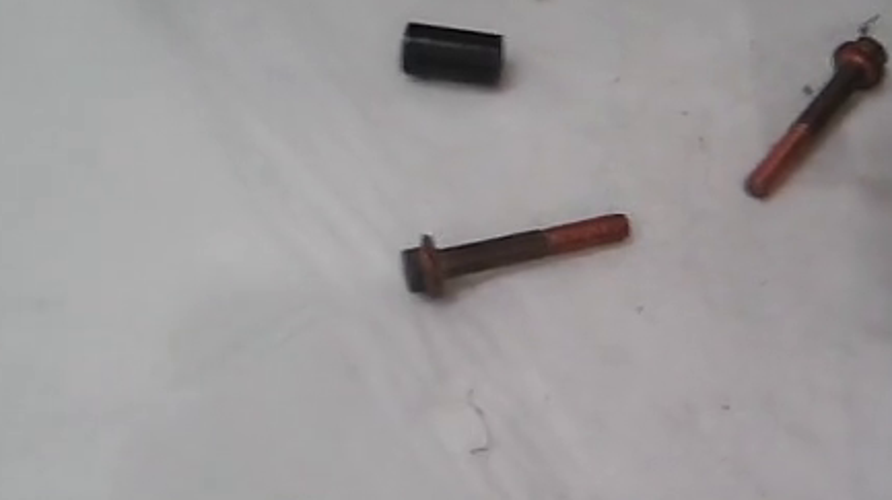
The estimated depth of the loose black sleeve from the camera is 34.7 centimeters.
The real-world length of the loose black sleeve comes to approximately 3.4 centimeters.
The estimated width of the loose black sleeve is 1.7 centimeters.
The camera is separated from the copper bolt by 35.3 centimeters.
